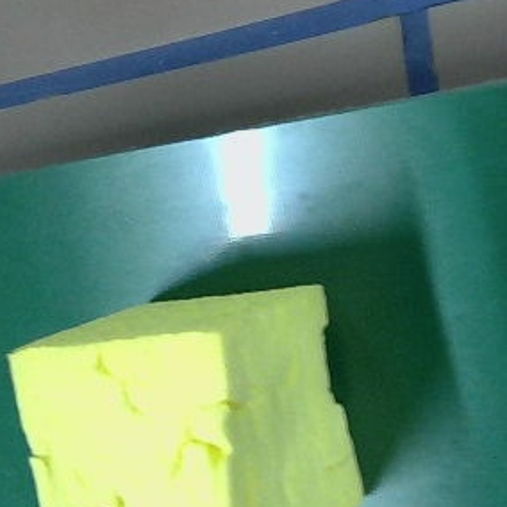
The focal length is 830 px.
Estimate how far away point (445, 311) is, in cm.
21.1
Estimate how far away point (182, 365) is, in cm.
18.0
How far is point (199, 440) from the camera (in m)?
0.180
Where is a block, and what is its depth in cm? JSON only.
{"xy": [186, 418], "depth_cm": 18.1}
